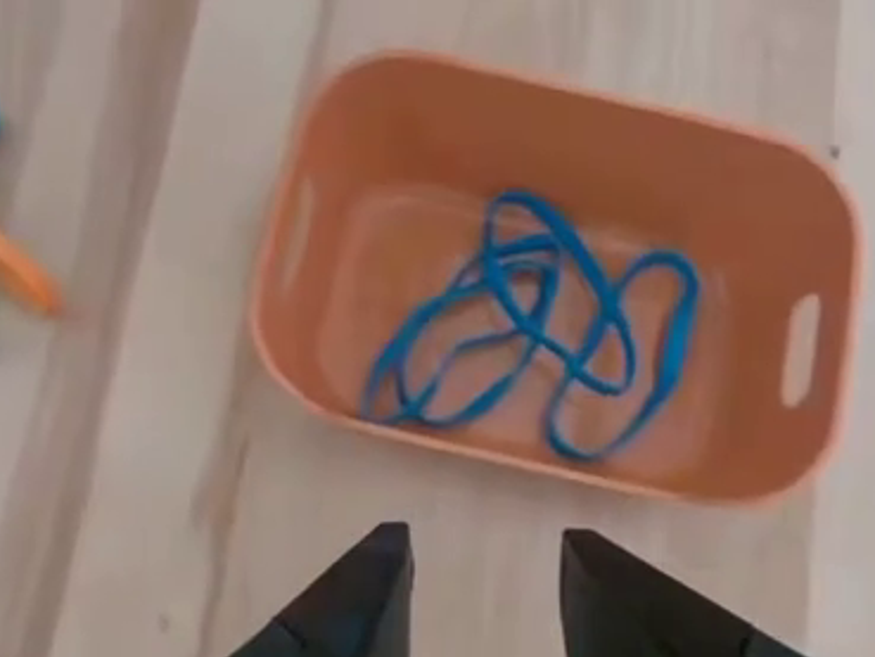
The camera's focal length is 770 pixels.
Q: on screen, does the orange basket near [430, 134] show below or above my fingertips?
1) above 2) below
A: 1) above
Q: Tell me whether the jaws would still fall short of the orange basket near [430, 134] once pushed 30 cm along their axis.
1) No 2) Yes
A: 1) No
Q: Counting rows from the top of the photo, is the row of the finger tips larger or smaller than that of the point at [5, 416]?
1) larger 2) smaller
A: 1) larger
